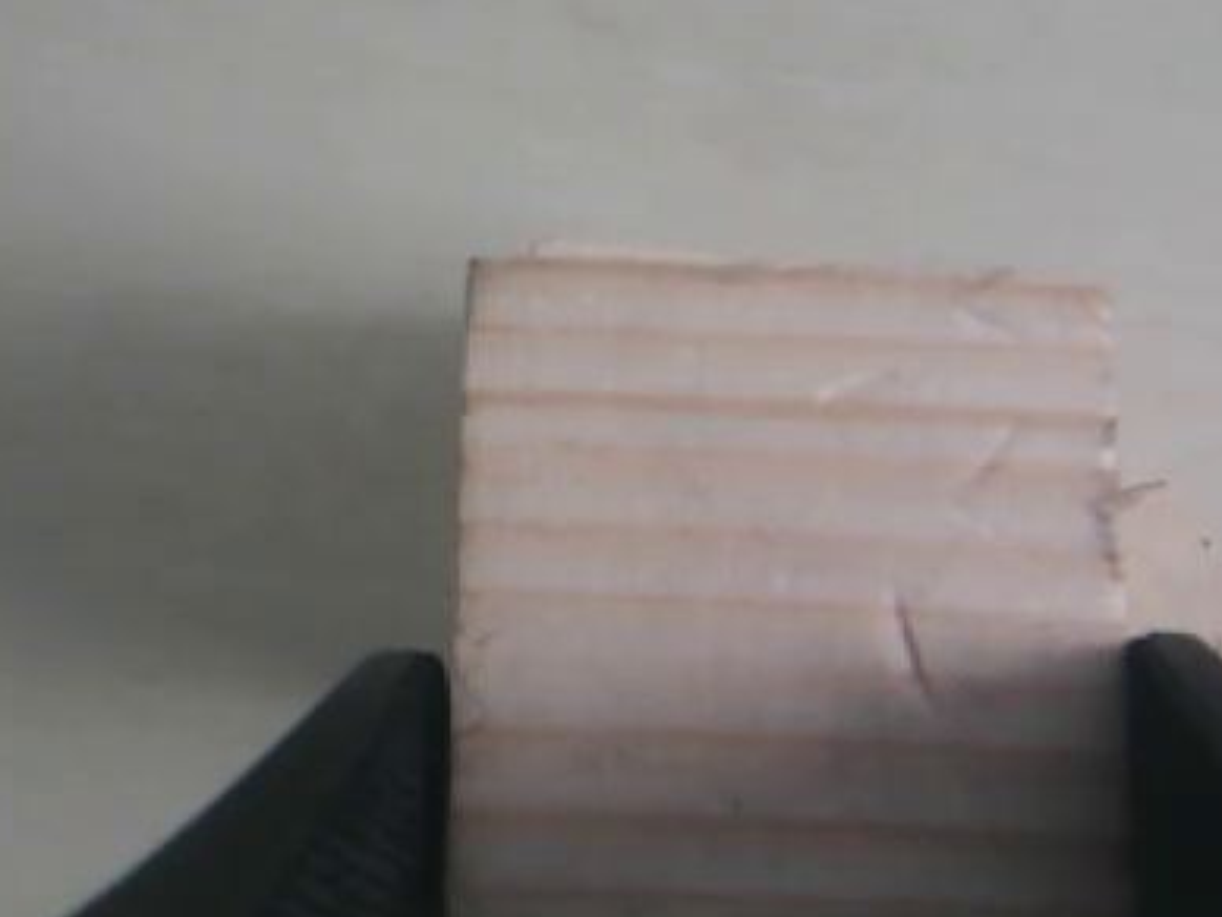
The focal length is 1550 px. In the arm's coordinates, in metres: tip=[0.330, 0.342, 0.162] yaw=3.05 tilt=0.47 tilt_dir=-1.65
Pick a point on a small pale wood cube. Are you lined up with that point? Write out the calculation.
Small pale wood cube: at (792, 628)
Where the gripper would land: (783, 767)
Error right in the picture ≈ 0.000 m
Error up in the picture ≈ 0.012 m
Picture right, in the arm's axes = (cos(yaw), sin(yaw)) = (cos(3.05), sin(3.05)) = (-0.996, 0.091)
Picture up, in the arm's axes = (-sin(yaw), cos(yaw)) = (-0.091, -0.996)
Move = error right × picture right + error up × picture up = 0.000 × (-0.996, 0.091) + 0.012 × (-0.091, -0.996) = (-0.001, -0.012) m
Goal = tip + move = (0.330, 0.342) + (-0.001, -0.012) = (0.329, 0.330) m
Length of the move = √((-0.001)² + (-0.012)²) = 0.012 m
Lined up (within 0.02 m)? 0.012 < 0.02, so yes
